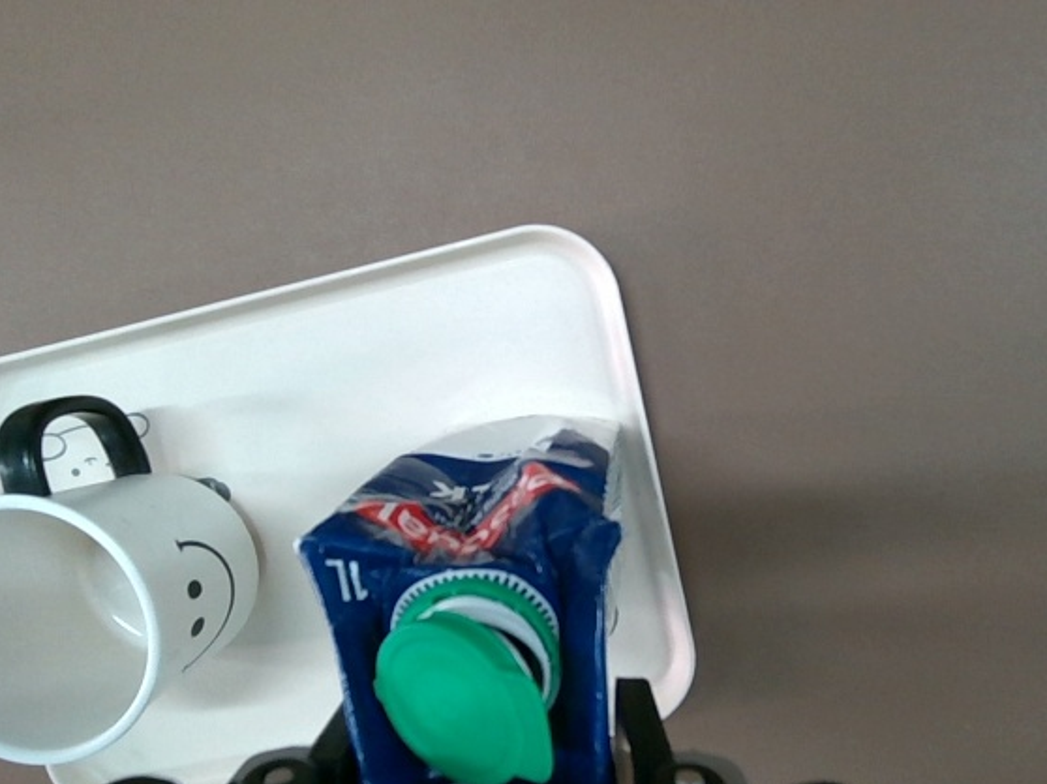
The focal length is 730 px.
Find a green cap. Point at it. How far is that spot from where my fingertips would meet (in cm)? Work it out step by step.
Where the fingertips would meet: at (508, 717), depth ≈ 16.4 cm
Green cap: at (458, 694), depth ≈ 11.7 cm
Ahead = object depth - fingertip depth = 11.7 - 16.4 = -4.7 cm
Right of the fingertips ≈ -0.5 cm
Down from the fingertips ≈ -2.1 cm
Total distance = √(ahead² + right² + down²) = √((-4.7)² + (-0.5)² + (-2.1)²) = 5.2 cm
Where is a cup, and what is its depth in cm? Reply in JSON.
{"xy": [94, 591], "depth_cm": 30.6}
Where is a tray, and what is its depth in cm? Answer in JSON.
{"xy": [286, 392], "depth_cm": 32.0}
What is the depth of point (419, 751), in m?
0.122
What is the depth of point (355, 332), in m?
0.314
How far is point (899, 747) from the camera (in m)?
0.325
